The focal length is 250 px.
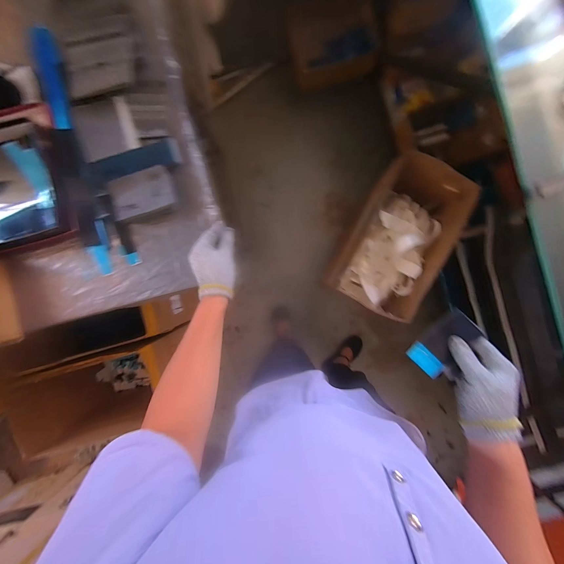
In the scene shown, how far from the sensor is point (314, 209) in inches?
51.49

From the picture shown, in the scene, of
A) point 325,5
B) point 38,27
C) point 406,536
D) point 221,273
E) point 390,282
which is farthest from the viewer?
point 325,5

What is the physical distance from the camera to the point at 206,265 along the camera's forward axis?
0.415 m

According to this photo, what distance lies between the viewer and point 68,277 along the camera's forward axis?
0.578 m

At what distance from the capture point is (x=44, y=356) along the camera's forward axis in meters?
0.968

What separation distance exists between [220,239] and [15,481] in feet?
6.490

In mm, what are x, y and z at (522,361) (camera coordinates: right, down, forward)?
(1179, 391, 1234)

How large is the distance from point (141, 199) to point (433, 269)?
33.25 inches

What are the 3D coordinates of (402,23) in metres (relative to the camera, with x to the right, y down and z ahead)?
(0.523, -1.124, 1.096)

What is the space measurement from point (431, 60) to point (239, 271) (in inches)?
51.63

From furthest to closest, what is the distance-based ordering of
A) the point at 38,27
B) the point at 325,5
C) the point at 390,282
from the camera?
the point at 325,5
the point at 390,282
the point at 38,27

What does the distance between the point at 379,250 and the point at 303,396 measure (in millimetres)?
676

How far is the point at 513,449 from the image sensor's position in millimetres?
302

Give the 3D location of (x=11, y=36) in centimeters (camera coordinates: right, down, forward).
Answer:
(-69.0, -62.6, 64.3)

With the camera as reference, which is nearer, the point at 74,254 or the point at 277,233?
the point at 74,254

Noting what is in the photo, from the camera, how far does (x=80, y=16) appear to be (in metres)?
0.575

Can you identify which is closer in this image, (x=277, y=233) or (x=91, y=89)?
(x=91, y=89)

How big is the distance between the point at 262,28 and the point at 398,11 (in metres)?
0.590

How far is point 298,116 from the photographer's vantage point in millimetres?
1394

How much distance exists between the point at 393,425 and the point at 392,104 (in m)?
1.400

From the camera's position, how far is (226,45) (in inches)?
45.28

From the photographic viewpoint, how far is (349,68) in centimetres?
125.3
